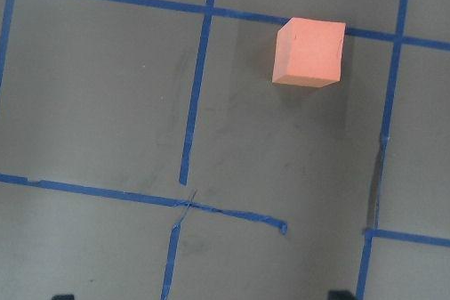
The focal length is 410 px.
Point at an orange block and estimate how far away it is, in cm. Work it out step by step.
Location: (309, 44)
Edge pixels: (305, 86), (312, 19)
Size in the image = √((312 − 305)² + (86 − 19)²) = 67 px
Real size ≈ 7.4 cm
Distance from the camera = focal length × real size ÷ size in the image = 410 × 7.4 ÷ 67 = 45.3 cm
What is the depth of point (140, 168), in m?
0.51
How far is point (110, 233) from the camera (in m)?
0.51
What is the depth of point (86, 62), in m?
0.50
